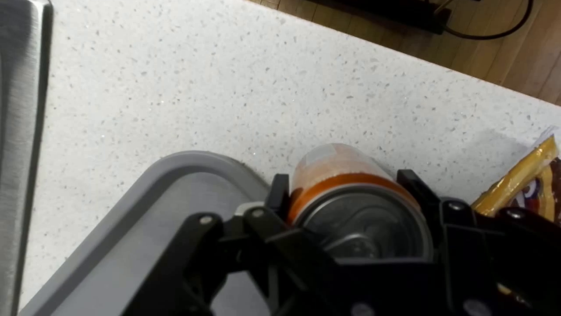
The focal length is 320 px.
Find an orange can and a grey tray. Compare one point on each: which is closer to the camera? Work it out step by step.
Orange can: pixel (353, 207), depth ≈ 12.7 cm
Grey tray: pixel (197, 181), depth ≈ 24.6 cm
Compare the depths: 12.7 < 24.6
Closer to the camera: orange can
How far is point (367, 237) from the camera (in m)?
0.13
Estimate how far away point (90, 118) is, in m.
0.24
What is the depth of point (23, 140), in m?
0.25
